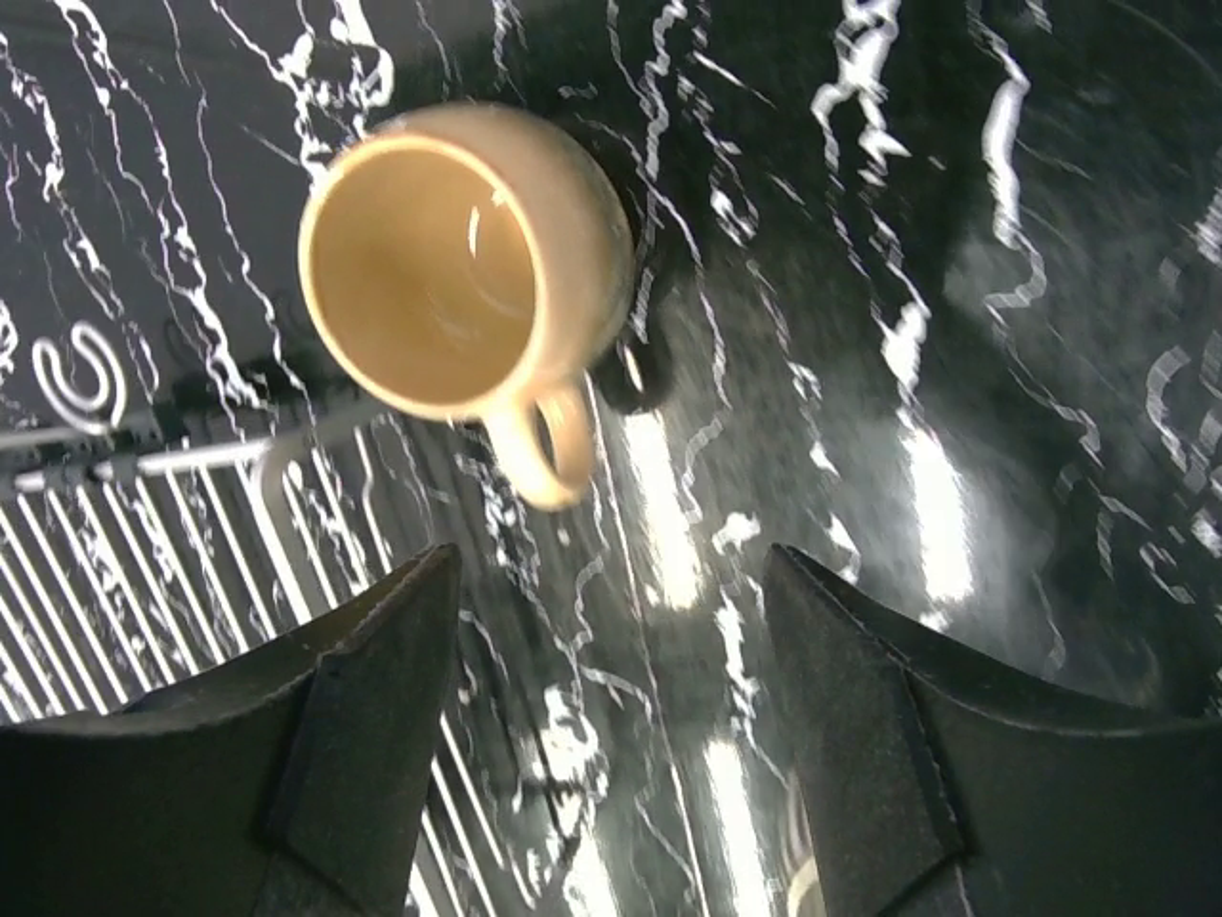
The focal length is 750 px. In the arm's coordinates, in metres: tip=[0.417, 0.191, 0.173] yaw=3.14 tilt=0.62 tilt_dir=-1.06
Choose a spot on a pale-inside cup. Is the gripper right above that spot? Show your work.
Pale-inside cup: pixel (417, 268)
Going straight down, the gripper lands at: (753, 384)
Gap right in the picture ≈ -0.118 m
Gap up in the picture ≈ 0.046 m
Picture right, in the arm's axes = (cos(yaw), sin(yaw)) = (cos(3.14), sin(3.14)) = (-1.000, 0.002)
Picture up, in the arm's axes = (-sin(yaw), cos(yaw)) = (-0.002, -1.000)
Move = gap right * picture right + gap up * picture up = -0.118 * (-1.000, 0.002) + 0.046 * (-0.002, -1.000) = (0.118, -0.046) m
Goal = tip + move = (0.417, 0.191) + (0.118, -0.046) = (0.535, 0.145) m
Length of the move = sqrt(0.118^2 + (-0.046)^2) = 0.127 m
Lined up (within 0.02 m)? 0.127 >= 0.02, so no
